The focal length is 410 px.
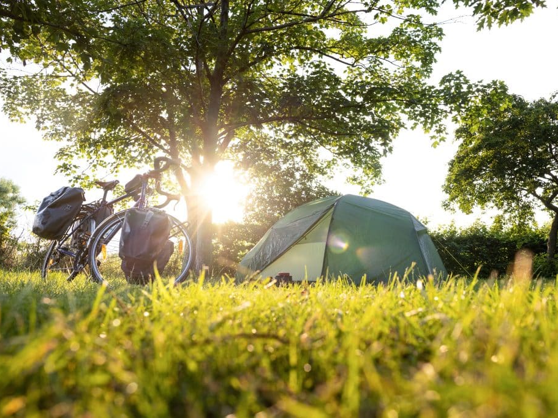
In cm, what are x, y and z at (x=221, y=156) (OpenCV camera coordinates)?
(-201, -184, 1438)

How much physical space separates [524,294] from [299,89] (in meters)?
9.03

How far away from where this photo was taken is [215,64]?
1028 centimetres

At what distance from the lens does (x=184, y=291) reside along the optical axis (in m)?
2.30

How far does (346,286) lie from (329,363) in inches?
85.0

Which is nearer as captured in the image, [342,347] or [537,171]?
[342,347]

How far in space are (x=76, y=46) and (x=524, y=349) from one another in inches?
219

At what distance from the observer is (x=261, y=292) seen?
2398 millimetres

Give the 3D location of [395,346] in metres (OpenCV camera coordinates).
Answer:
(0.37, 0.43, 1.30)

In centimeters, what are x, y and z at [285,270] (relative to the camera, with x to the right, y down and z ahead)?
(11, 111, 749)

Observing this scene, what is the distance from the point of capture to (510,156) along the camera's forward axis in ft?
59.8

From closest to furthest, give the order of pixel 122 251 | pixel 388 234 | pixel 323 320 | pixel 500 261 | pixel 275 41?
pixel 323 320 → pixel 122 251 → pixel 388 234 → pixel 275 41 → pixel 500 261

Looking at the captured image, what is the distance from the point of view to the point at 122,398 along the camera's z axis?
86 centimetres

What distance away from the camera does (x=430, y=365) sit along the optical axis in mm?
1027

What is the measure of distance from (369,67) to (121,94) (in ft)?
21.9

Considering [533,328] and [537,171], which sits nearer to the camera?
[533,328]

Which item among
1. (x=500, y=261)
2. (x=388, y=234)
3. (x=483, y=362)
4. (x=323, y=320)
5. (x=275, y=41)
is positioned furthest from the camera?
(x=500, y=261)

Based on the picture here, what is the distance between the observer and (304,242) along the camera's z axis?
24.2ft

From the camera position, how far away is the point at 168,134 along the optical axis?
514 inches

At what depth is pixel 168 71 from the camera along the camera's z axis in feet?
31.2

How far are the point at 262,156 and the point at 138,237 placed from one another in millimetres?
9791

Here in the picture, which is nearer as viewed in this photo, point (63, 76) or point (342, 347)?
point (342, 347)

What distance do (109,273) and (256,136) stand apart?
996 centimetres
